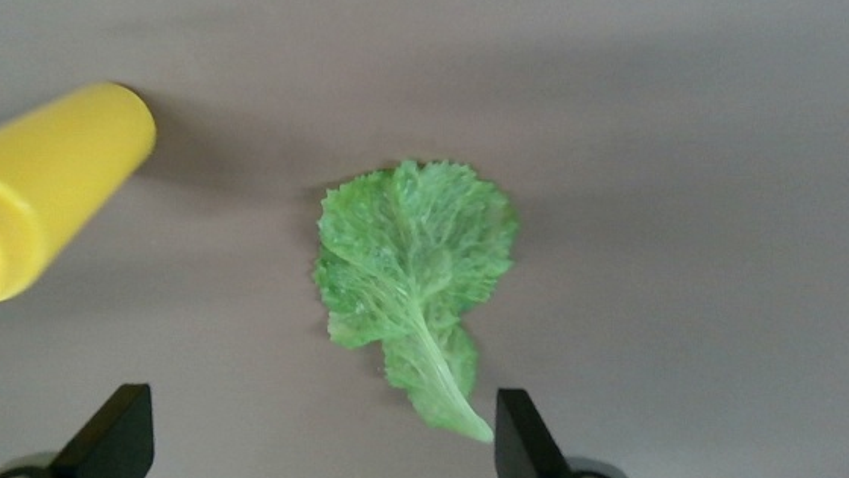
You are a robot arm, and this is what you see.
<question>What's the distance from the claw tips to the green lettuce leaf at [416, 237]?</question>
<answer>I'd put it at 6.3 inches.</answer>
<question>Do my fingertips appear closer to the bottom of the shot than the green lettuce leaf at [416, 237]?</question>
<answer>Yes.</answer>
